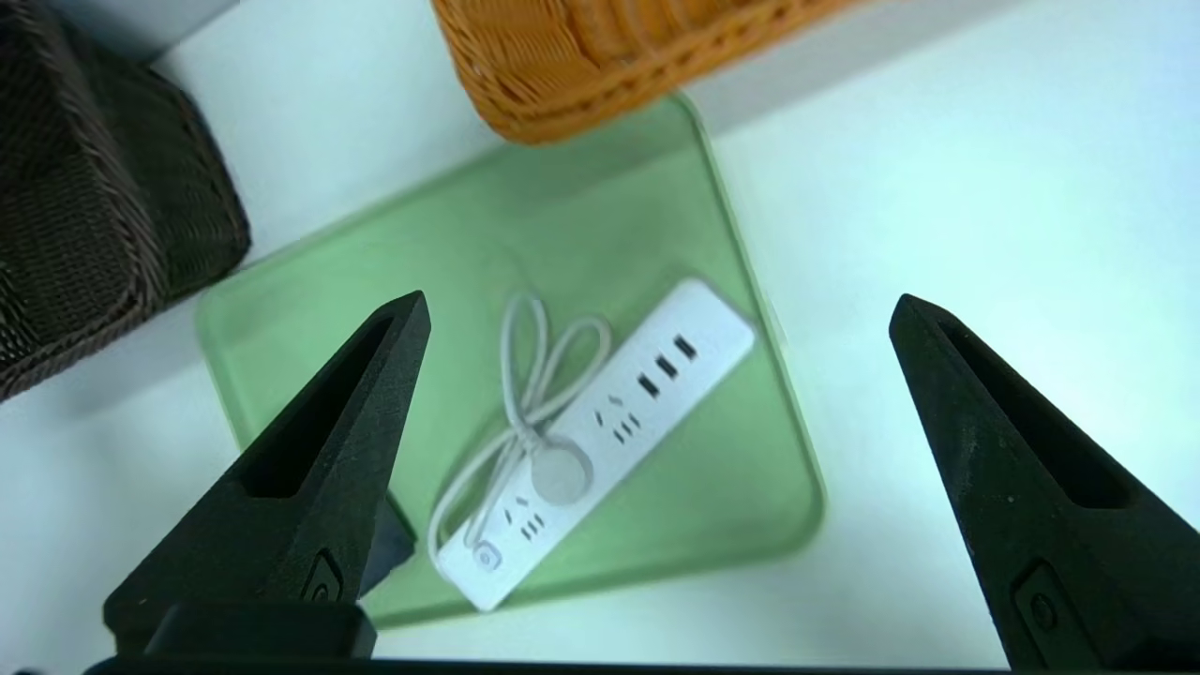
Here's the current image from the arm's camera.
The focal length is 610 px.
Wider than 2 cm? I mean the white power strip at [689, 343]. True or false?
=> True
Work out how far the white power strip at [689, 343] is from the camera's viewpoint. In cm, please.
=> Looks like 31 cm.
Could you estimate how far the tray at [581, 221] is from the camera? In cm, please.
=> 35 cm or so.
